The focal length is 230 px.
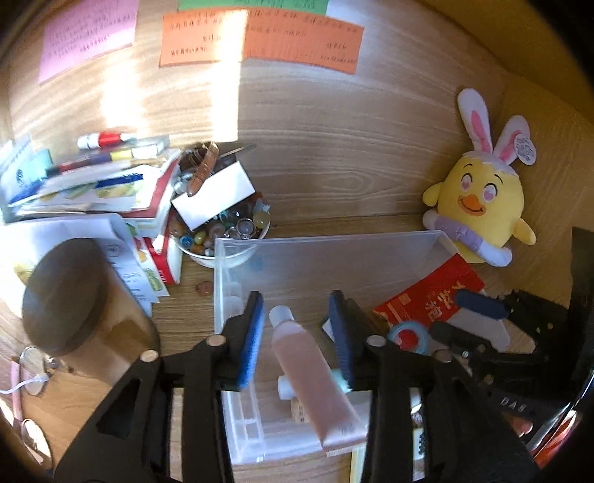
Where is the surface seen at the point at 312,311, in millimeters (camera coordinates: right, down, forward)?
(16, 74, 228)

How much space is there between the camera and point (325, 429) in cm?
6.8

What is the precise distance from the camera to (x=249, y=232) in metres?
0.222

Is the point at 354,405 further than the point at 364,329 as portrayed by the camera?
Yes

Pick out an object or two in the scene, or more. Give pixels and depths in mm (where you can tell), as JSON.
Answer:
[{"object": "pink tube", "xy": [308, 368], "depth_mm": 90}, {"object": "blue tape roll", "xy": [408, 334], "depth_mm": 182}, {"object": "yellow bunny-eared plush", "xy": [479, 208], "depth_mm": 246}, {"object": "clear plastic bin", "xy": [334, 245]}, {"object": "brown lidded jar", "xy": [71, 297]}]

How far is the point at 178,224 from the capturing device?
0.203 meters

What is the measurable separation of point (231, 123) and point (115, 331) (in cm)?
22.1

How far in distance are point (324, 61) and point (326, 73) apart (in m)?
0.014

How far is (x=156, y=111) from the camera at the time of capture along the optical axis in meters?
0.178

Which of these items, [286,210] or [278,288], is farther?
[286,210]

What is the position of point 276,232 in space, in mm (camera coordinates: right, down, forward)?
(-29, -10, 314)

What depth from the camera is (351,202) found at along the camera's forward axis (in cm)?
33.7

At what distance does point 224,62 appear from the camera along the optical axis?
16.5 cm

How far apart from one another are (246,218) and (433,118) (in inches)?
11.81

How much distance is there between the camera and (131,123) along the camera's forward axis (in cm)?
17.5

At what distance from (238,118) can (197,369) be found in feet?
0.764

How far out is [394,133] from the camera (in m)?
0.268

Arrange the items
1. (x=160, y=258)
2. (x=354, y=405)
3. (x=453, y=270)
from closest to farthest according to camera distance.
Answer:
(x=354, y=405), (x=160, y=258), (x=453, y=270)
